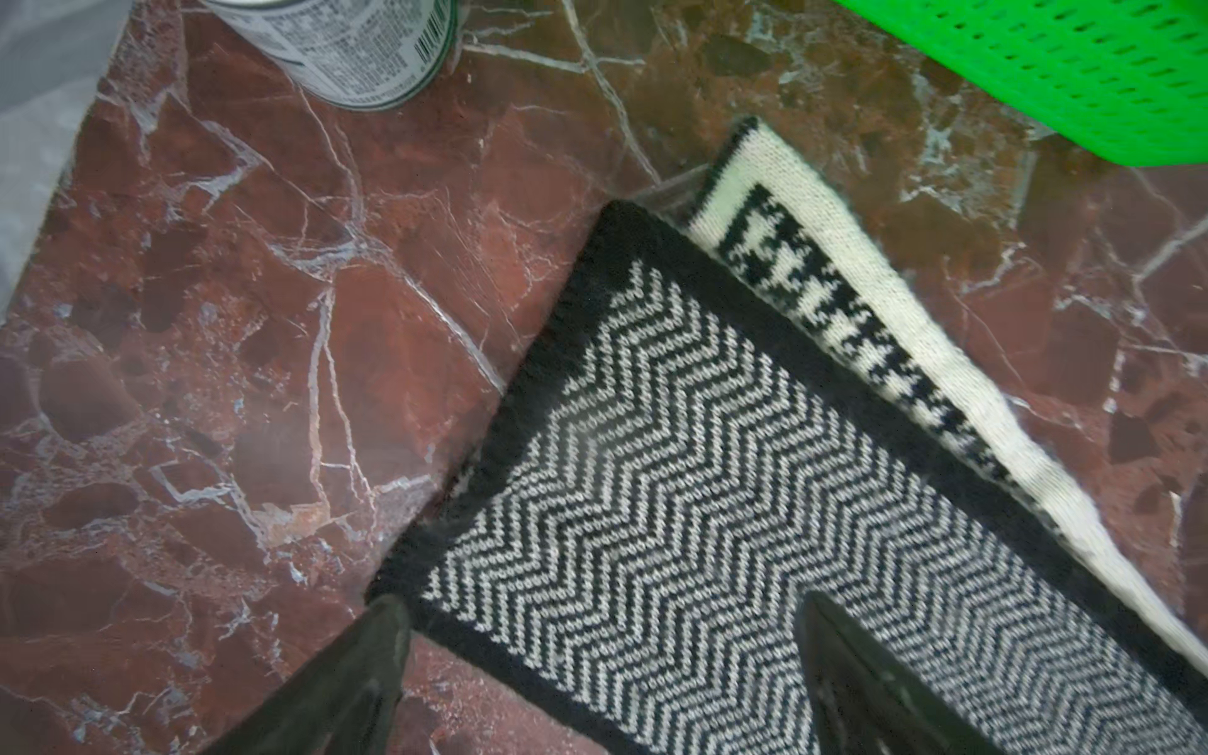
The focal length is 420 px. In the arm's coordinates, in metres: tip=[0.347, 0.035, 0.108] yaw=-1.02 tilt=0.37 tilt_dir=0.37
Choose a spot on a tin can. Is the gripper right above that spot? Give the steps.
Tin can: pixel (353, 45)
Going straight down, the gripper lands at: (586, 474)
Gap right in the image ≈ -0.074 m
Gap up in the image ≈ 0.143 m
Image right, in the arm's axes = (cos(yaw), sin(yaw)) = (cos(-1.02), sin(-1.02)) = (0.523, -0.852)
Image up, in the arm's axes = (-sin(yaw), cos(yaw)) = (0.852, 0.523)
Move = gap right × image right + gap up × image up = -0.074 × (0.523, -0.852) + 0.143 × (0.852, 0.523) = (0.083, 0.138) m
Target = tip + move = (0.347, 0.035) + (0.083, 0.138) = (0.430, 0.173) m
Length of the move = √(0.083² + 0.138²) = 0.161 m
Lined up (within 0.02 m)? 0.161 ≥ 0.02, so no
